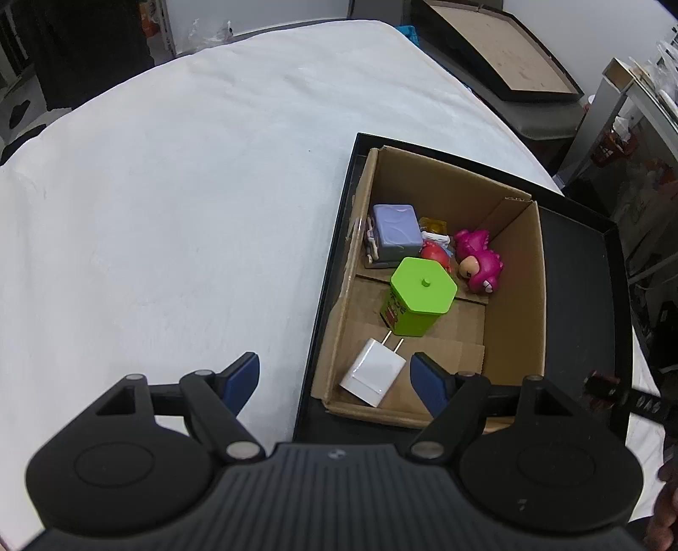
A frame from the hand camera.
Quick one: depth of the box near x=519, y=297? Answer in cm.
Somewhere near 22.8 centimeters.
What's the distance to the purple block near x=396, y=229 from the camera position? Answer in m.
It's about 0.251 meters away.
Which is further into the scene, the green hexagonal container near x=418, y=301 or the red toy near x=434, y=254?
The red toy is deeper.
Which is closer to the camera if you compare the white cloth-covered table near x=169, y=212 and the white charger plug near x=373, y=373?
That would be the white charger plug.
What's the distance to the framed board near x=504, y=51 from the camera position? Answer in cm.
About 51.8 centimeters from the camera.
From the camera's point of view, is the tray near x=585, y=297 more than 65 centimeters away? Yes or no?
No
